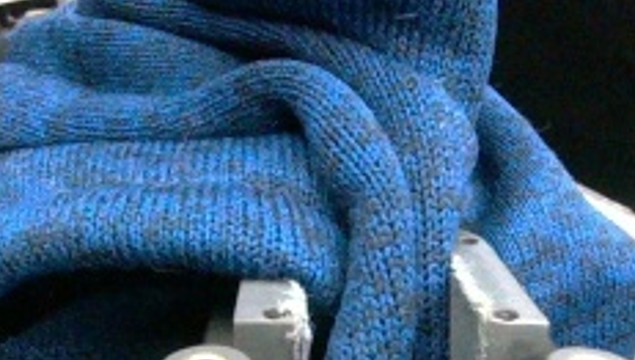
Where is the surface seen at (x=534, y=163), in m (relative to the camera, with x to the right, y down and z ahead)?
(0.044, -0.003, 0.123)

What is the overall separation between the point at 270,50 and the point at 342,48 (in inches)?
0.48

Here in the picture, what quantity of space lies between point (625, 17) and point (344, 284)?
2.135 ft

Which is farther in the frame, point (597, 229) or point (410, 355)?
point (597, 229)

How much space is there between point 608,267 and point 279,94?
0.201 feet

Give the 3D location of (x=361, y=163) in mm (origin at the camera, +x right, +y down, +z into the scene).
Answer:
(6, -2, 87)

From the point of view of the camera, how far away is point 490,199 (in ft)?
0.400

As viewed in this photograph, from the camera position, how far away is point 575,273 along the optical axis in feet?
0.320

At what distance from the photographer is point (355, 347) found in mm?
80

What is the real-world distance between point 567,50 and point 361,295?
0.674m

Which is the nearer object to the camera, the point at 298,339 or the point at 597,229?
the point at 298,339

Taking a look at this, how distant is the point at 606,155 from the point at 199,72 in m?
0.693

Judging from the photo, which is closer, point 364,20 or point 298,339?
point 298,339

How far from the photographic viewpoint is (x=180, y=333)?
96mm

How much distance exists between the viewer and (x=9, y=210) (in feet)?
0.285

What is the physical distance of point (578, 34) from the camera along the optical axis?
66.5 centimetres

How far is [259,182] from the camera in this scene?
9.0 centimetres

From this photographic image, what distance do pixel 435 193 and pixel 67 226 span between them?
0.054 metres

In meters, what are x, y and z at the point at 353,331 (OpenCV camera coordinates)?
(0.005, 0.021, 0.081)

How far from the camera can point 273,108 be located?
9.5 cm

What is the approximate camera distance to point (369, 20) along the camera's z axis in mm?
99
